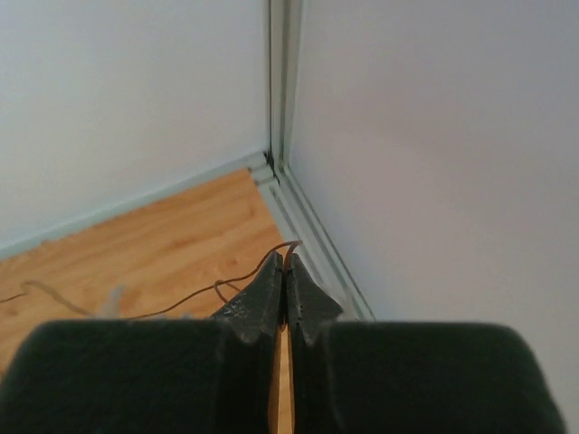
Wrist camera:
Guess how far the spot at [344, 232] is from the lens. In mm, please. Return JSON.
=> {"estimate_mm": 521}
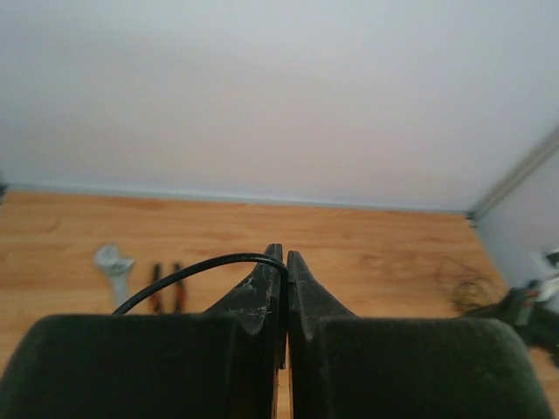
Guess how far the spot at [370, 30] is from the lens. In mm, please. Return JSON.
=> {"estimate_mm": 548}
